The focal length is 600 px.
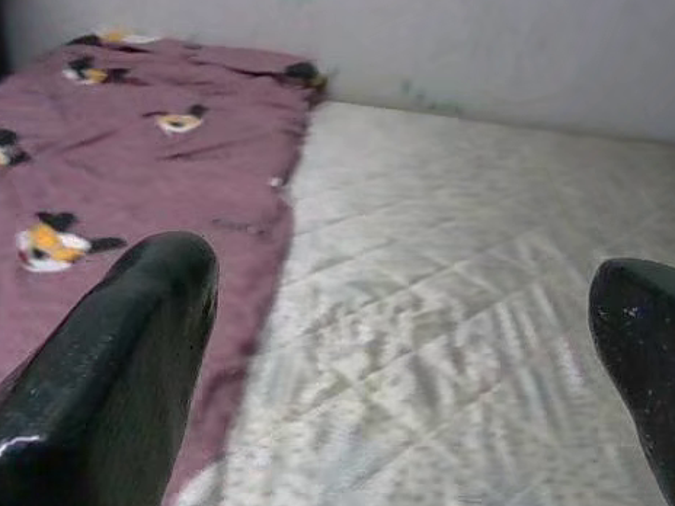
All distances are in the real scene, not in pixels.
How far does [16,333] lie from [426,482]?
1.457 ft

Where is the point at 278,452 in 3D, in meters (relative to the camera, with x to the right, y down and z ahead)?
(-0.055, 0.188, 0.567)

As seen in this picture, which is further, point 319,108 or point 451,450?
point 319,108

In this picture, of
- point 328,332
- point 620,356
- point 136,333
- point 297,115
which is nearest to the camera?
point 136,333

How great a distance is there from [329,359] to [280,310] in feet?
0.339

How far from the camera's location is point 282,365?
66.6 cm

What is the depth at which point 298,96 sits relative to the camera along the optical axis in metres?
1.319

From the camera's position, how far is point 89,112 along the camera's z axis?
1142 millimetres

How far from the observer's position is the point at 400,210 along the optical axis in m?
1.014

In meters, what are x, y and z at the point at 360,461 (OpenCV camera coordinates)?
(0.021, 0.197, 0.565)

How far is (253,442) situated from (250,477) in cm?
3.9

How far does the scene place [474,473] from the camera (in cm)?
56.5

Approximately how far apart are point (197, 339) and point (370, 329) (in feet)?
2.118

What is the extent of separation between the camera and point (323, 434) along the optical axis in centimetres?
59.0

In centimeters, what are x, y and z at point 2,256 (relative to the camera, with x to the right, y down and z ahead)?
(-41.1, 0.4, 74.9)

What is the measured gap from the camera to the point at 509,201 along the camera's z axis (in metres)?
1.095

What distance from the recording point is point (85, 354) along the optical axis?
66 millimetres

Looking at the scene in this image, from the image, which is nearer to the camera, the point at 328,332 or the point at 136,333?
the point at 136,333

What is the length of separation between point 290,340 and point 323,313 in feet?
0.228

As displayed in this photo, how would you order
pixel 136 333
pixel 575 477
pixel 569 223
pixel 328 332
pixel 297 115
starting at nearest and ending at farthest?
pixel 136 333 → pixel 575 477 → pixel 328 332 → pixel 569 223 → pixel 297 115

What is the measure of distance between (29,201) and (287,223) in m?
0.366

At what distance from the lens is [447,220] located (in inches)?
39.42
